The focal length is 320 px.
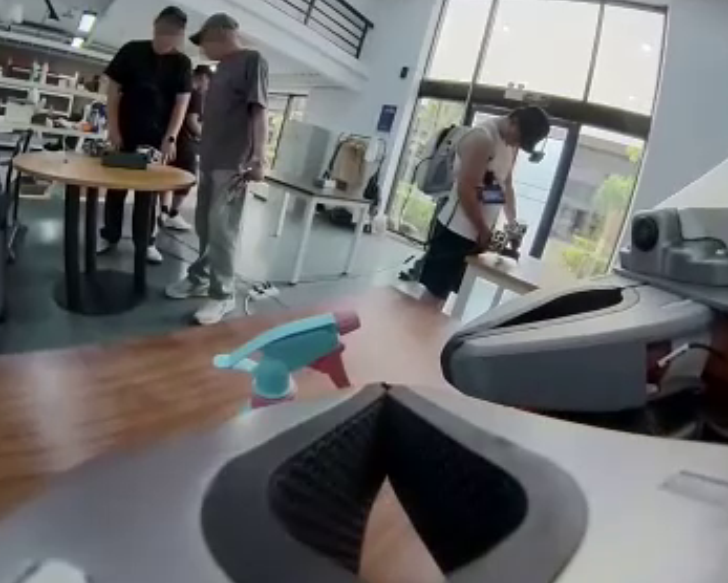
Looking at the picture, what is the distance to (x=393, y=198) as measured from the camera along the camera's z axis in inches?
201.78

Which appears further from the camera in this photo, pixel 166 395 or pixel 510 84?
pixel 510 84

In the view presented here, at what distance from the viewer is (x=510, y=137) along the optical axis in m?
1.434

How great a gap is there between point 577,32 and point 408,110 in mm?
2818

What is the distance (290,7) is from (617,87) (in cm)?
464.9

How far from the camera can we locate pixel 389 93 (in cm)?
445.1

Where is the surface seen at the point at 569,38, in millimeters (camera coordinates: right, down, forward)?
(2842, -3367, 2949)

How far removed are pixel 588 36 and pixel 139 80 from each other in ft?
16.874

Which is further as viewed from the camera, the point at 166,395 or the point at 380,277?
the point at 380,277

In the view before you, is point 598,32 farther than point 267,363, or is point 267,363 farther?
point 598,32

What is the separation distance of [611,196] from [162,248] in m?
5.020

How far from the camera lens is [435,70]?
418.5 cm

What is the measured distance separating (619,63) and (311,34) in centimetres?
430.1

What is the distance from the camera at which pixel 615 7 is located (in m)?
2.444

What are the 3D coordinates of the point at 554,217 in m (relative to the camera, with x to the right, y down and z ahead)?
(2.592, -0.937, 3.774)

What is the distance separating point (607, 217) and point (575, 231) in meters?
0.463

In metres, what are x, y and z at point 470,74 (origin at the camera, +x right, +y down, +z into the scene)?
(1.610, -3.232, 3.882)

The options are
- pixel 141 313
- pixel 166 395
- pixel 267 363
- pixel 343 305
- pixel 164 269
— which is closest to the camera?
pixel 267 363

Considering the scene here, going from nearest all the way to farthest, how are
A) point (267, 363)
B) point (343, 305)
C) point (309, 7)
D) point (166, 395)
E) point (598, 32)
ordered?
point (267, 363), point (166, 395), point (343, 305), point (598, 32), point (309, 7)

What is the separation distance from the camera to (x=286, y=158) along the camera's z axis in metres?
5.230

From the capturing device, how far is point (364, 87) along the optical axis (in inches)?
184.34

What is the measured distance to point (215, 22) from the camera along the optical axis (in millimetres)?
1247

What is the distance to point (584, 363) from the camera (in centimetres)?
10.0
